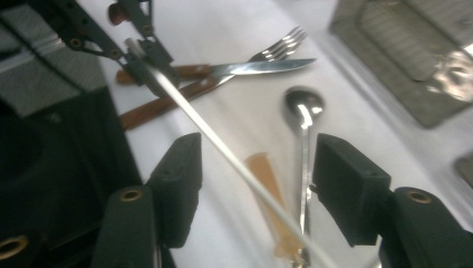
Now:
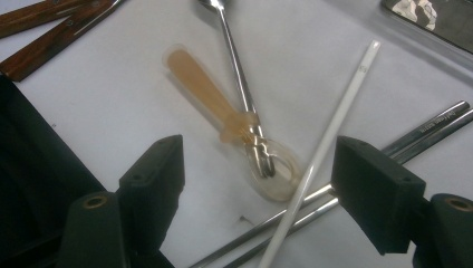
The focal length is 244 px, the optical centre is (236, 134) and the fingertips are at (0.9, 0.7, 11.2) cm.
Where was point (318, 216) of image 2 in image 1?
out of view
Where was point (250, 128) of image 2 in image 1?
[299, 254]
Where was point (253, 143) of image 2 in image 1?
[299, 263]
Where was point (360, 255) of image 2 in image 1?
out of view
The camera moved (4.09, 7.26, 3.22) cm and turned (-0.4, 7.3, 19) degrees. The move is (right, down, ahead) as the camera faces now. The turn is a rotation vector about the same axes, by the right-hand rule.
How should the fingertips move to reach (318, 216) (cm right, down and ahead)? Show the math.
Match in image 1: out of view, so can't triangulate
Depth ≈ 14.2 cm
Right of the camera = (x − centre x) × depth ÷ focal length = (318 − 236) × 14.2 ÷ 244 = 4.8 cm
Down from the camera = (y − centre y) × depth ÷ focal length = (216 − 134) × 14.2 ÷ 244 = 4.8 cm
From the fingertips = (right, down, depth) − fingertips = (4.8, 4.8, 14.2) − (0.9, 0.7, 11.2) = (3.9, 4.1, 3.0) cm
Between the fingers? no
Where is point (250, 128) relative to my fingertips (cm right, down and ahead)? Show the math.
Match in image 1: (299, 254)
Lens distortion: small
Corrected for the turn = (299, 254) rotated by (0.4, -7.3, -19) degrees = (301, 227)
Disparity in y = 227 − 128 = 99 px
Pixels from centre = 227 − 134 = 93 px
Depth = (focal length × move down − pixels from centre × move ahead) ÷ disparity = (244 × 7.26 − 93 × 3.22) ÷ 99 = (1771.44 − 299.46) ÷ 99 = 1471.98 ÷ 99 = 14.9 cm
Right of the camera = (x − centre x) × depth ÷ focal length = (250 − 236) × 14.9 ÷ 244 = 0.9 cm
Down from the camera = (y − centre y) × depth ÷ focal length = (128 − 134) × 14.9 ÷ 244 = -0.4 cm
From the fingertips = (right, down, depth) − fingertips = (0.9, -0.4, 14.9) − (0.9, 0.7, 11.2) = (0.0, -1.1, 3.7) cm
Between the fingers? no
